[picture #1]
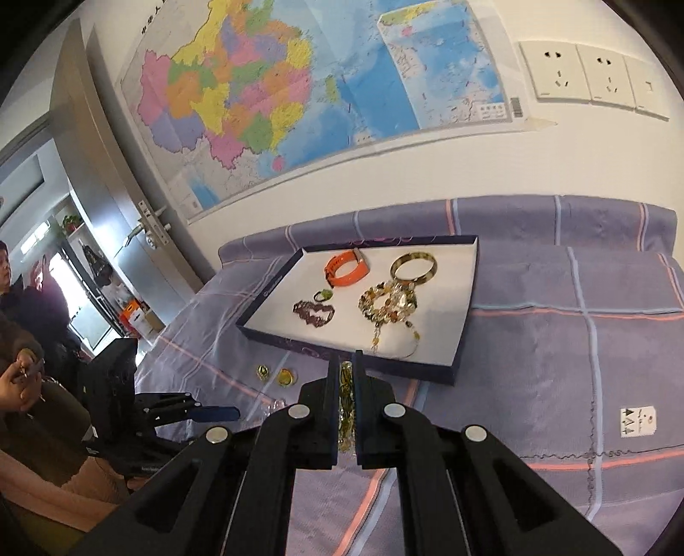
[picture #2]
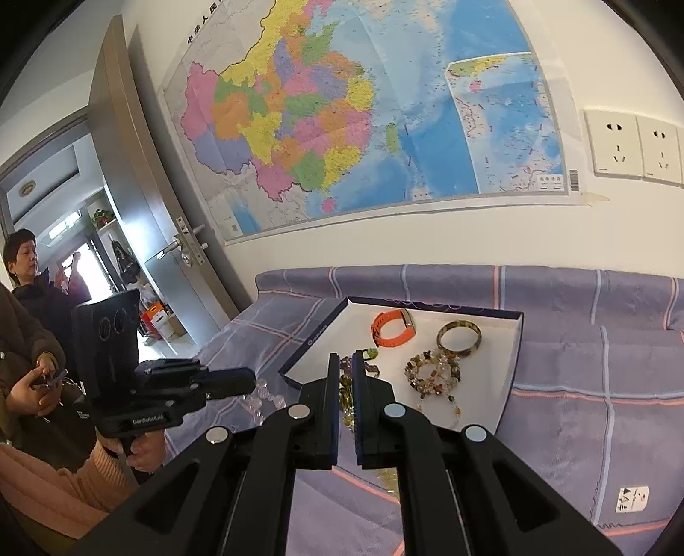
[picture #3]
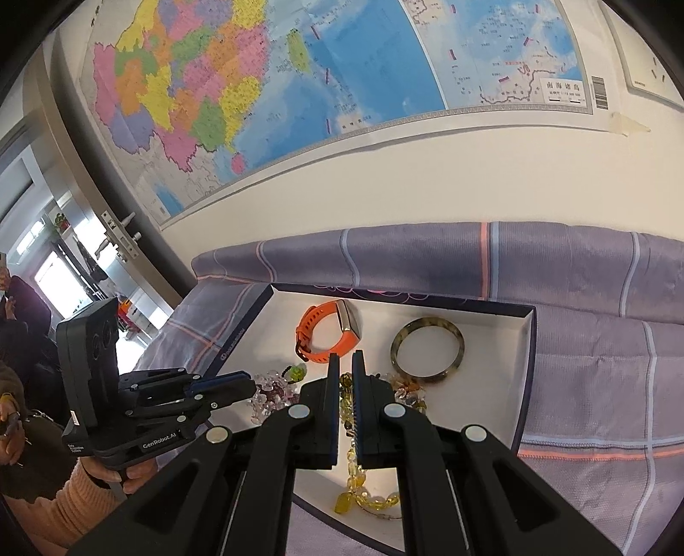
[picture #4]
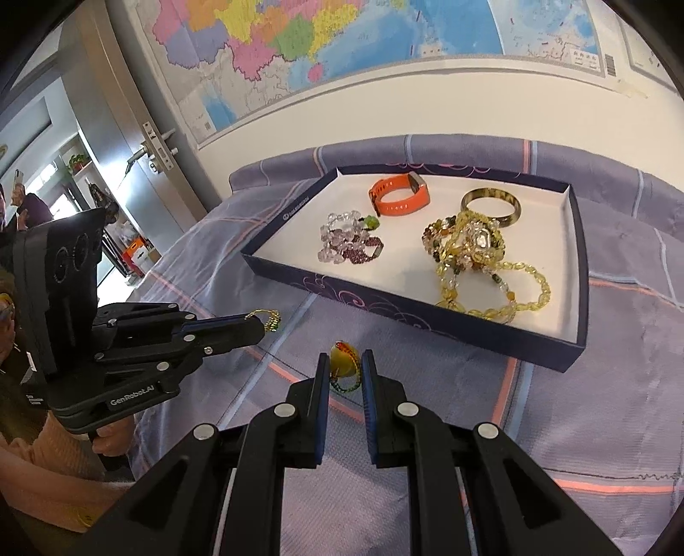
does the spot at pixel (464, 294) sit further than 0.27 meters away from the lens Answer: no
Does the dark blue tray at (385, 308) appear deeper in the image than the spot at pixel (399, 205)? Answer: no
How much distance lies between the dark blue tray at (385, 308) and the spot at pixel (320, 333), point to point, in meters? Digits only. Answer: 0.053
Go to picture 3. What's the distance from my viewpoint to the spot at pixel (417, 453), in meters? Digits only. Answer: 0.057
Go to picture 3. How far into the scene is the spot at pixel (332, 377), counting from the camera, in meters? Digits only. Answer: 0.099
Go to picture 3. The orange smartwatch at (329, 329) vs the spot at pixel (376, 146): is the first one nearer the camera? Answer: no
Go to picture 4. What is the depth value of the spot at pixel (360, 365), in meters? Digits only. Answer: 0.120
